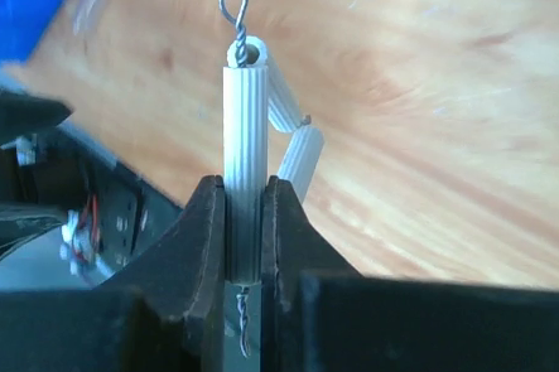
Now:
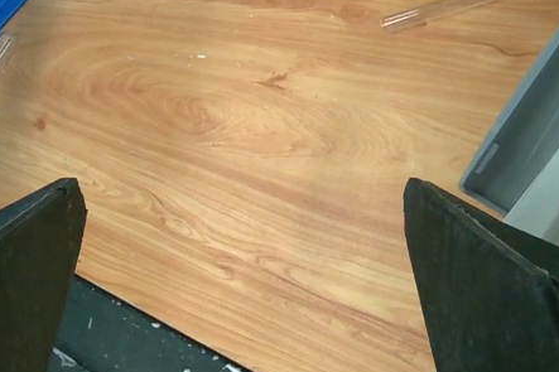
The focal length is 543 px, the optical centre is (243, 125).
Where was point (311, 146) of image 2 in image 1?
[546, 150]
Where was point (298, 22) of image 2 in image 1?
out of view
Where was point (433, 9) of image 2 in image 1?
out of view
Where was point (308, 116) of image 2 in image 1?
[544, 105]
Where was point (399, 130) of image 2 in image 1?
out of view
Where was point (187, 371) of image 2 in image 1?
out of view
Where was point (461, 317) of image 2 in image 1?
on the gripper
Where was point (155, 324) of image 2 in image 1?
hidden
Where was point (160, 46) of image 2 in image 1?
out of view
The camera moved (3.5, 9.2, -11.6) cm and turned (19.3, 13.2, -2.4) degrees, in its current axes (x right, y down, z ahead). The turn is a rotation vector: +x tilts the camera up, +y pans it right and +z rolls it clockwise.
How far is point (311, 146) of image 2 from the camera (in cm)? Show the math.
Same point in image 1: (546, 150)
Lens distortion: small
Corrected for the turn = (546, 150) rotated by (-19.3, -13.2, 2.4) degrees = (408, 343)
Shift in y = 343 - 146 = 197 px
Pixels from centre = 343 - 125 = 218 px
Depth = (focal length · move down - pixels from centre · move ahead) / shift = (543 · 9.2 - 218 · (-11.6)) / 197 = (4995.6 - (-2528.8)) / 197 = 7524.4 / 197 = 38.2 cm
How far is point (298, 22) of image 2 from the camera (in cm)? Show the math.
Same point in image 1: out of view, so can't triangulate
Depth by eye ≈ 40.5 cm
